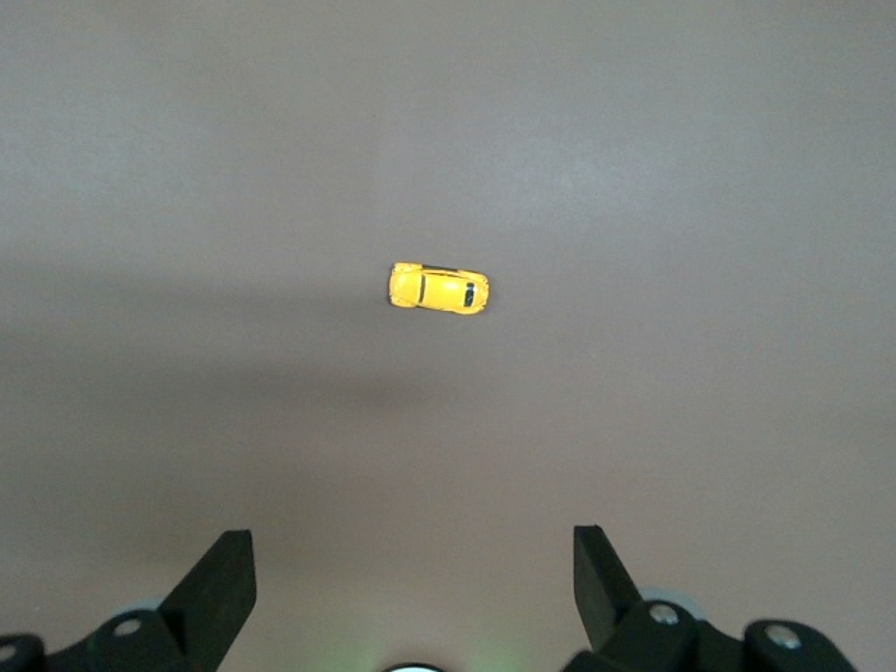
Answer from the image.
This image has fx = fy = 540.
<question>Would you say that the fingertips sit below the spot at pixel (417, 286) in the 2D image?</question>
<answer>Yes.</answer>
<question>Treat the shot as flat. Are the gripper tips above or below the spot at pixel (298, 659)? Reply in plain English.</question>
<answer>In the shot, the gripper tips are above the spot at pixel (298, 659).</answer>
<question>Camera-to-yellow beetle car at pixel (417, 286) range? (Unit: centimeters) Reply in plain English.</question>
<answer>It's 56 cm away.</answer>
